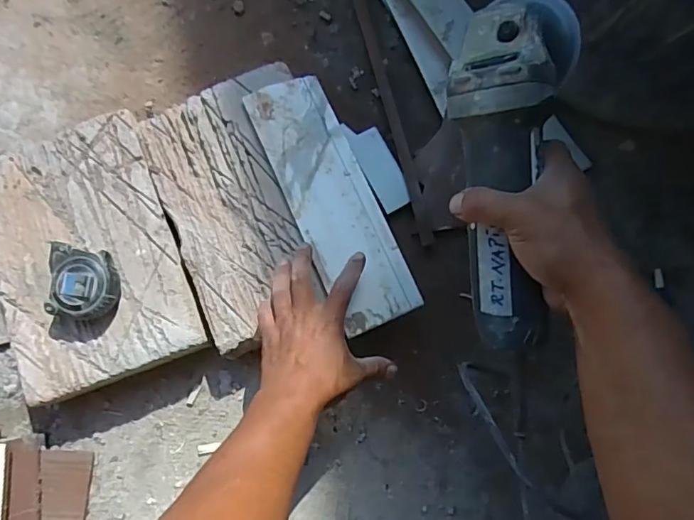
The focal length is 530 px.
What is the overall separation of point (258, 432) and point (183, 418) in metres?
0.269

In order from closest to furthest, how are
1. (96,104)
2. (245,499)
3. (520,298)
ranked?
(245,499) → (520,298) → (96,104)

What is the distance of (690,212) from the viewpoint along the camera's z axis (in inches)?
26.06

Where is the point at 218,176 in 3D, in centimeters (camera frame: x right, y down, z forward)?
(-15.0, -9.7, 61.2)

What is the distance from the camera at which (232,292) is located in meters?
0.588

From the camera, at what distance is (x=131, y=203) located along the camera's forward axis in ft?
1.970

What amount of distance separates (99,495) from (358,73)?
24.09 inches

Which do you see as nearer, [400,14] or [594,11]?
[594,11]

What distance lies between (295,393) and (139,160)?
0.347 m

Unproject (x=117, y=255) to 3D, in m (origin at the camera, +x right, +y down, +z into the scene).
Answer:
(-0.258, -0.005, 0.588)

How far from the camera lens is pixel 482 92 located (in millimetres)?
374

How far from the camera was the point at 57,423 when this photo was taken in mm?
621

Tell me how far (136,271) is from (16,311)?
137mm

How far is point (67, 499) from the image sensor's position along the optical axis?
590 millimetres

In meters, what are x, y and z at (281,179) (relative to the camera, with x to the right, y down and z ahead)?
(-0.074, -0.091, 0.597)

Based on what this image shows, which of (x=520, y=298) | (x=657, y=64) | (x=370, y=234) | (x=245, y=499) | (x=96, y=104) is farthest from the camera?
(x=96, y=104)

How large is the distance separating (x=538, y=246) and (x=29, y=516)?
594 millimetres

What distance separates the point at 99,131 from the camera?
24.17 inches

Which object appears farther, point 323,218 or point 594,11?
point 323,218

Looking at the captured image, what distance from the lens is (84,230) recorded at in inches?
23.40

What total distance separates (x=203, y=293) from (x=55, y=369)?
0.574 ft

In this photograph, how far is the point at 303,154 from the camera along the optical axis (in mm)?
603

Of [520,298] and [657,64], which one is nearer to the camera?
[520,298]
